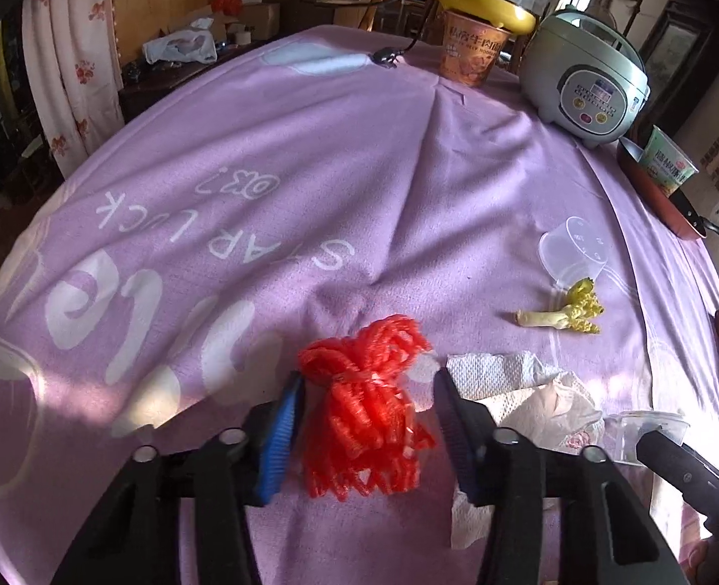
Operator: How far is the rice cooker at (587,82) from me, looking through this camera?
Robot: The depth is 10.3 inches.
Operator: Work out how far the matt lilac woven tablecloth at (371,188) is from the rice cooker at (587,82).
Robot: Roughly 14.9 inches.
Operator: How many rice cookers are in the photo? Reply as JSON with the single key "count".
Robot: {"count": 1}
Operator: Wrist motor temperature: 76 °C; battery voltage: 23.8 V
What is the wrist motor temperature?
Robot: The wrist motor temperature is 76 °C.
Operator: Need depth of the matt lilac woven tablecloth at (371,188) from the camera.
Robot: Estimated at 7.9 inches.
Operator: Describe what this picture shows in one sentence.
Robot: A two-fingered gripper is positioned around a bunched red mesh item on a table with a purple cloth, with crumpled paper, clear plastic containers, a piece of vegetable and a rice cooker also on the table.
Operator: Work out how far the point at (344,353) is from the paper towel at (536,394).
Robot: They're about 3.8 inches apart.
